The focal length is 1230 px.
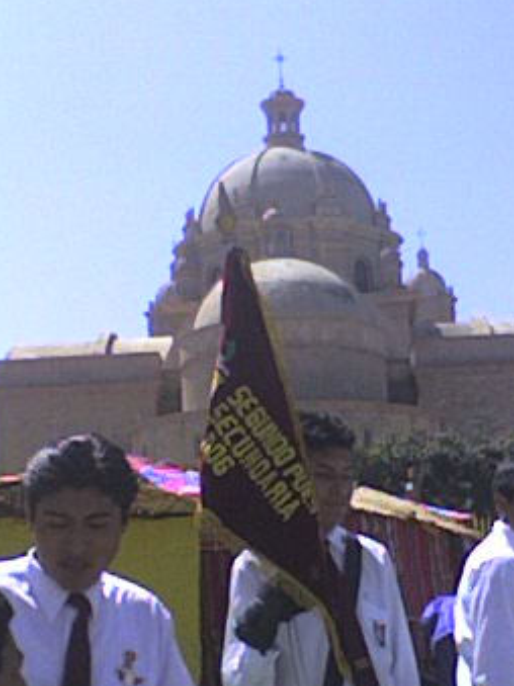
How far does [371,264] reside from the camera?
69.6m

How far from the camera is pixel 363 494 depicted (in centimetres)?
1457

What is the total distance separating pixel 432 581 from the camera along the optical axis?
15.3 m

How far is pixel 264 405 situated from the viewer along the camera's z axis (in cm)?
366

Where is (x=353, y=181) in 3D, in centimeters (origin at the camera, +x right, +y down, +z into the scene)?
(565, -947, 7244)

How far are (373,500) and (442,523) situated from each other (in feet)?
3.42

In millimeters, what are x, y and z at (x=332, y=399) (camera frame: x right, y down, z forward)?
(3068, 2291, 49639)

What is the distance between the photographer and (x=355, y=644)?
140 inches

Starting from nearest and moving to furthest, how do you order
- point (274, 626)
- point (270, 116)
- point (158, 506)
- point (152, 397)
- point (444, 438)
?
point (274, 626) → point (158, 506) → point (444, 438) → point (152, 397) → point (270, 116)

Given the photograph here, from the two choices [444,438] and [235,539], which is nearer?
[235,539]

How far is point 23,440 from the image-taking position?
206 ft

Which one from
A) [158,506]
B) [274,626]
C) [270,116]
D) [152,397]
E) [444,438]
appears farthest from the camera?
[270,116]

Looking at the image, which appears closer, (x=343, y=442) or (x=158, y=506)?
(x=343, y=442)

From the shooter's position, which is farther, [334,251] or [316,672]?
[334,251]

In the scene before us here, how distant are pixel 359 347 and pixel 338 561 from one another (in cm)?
4866

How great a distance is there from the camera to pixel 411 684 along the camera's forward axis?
12.1ft

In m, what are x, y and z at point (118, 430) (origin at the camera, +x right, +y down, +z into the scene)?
(-6.90, 4.35, 61.71)

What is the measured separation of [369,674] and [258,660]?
1.10 feet

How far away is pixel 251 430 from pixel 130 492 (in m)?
0.58

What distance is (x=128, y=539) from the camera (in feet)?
36.6

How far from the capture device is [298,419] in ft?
12.0

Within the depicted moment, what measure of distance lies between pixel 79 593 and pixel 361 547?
106cm

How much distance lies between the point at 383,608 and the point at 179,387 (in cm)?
5835
